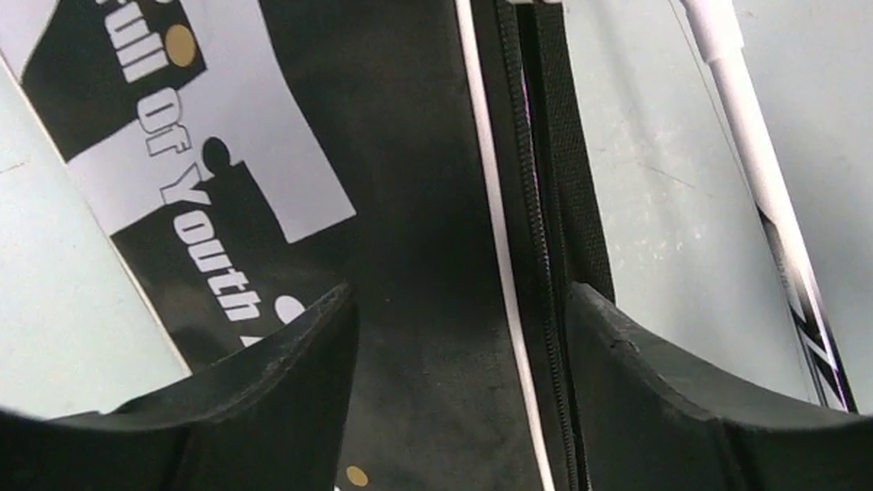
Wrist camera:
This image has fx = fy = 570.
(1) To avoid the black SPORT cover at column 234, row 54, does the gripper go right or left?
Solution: right
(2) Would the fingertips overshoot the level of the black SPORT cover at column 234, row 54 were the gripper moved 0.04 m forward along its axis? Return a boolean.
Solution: false
